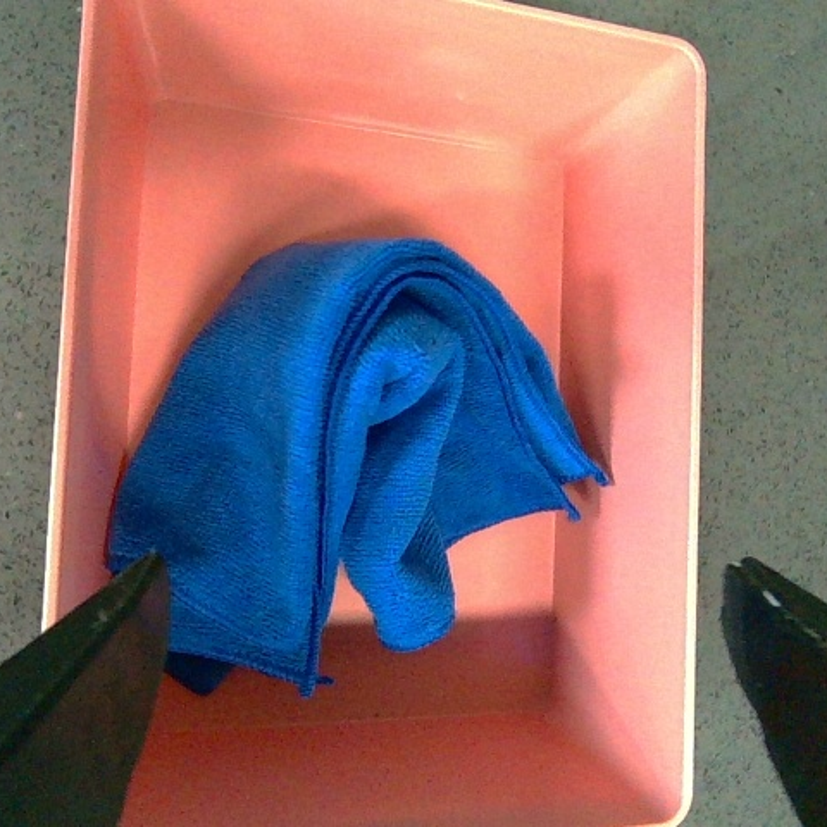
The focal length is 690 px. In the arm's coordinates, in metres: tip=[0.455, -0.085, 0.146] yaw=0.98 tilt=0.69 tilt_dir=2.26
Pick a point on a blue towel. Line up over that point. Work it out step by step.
Blue towel: pixel (343, 448)
Spot straight below the gripper: (291, 534)
Error right in the image: about 0.018 m
Error up in the image: about 0.034 m
Image right, in the arm's axes = (cos(yaw), sin(yaw)) = (cos(0.98), sin(0.98)) = (0.557, 0.830)
Image up, in the arm's axes = (-sin(yaw), cos(yaw)) = (-0.830, 0.557)
Move = error right * image right + error up * image up = 0.018 * (0.557, 0.830) + 0.034 * (-0.830, 0.557) = (-0.018, 0.034) m
Goal = tip + move = (0.455, -0.085) + (-0.018, 0.034) = (0.437, -0.051) m
Distance to move = sqrt((-0.018)^2 + 0.034^2) = 0.038 m
Lined up before the move (within 0.02 m)? 0.038 >= 0.02, so no
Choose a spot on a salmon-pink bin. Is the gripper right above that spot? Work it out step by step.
Salmon-pink bin: pixel (636, 431)
Spot straight below the gripper: (291, 534)
Error right in the image: about 0.156 m
Error up in the image: about 0.048 m
Image right, in the arm's axes = (cos(yaw), sin(yaw)) = (cos(0.98), sin(0.98)) = (0.557, 0.830)
Image up, in the arm's axes = (-sin(yaw), cos(yaw)) = (-0.830, 0.557)
Move = error right * image right + error up * image up = 0.156 * (0.557, 0.830) + 0.048 * (-0.830, 0.557) = (0.047, 0.156) m
Goal = tip + move = (0.455, -0.085) + (0.047, 0.156) = (0.502, 0.071) m
Distance to move = sqrt(0.047^2 + 0.156^2) = 0.163 m
Lined up (within 0.02 m)? 0.163 >= 0.02, so no
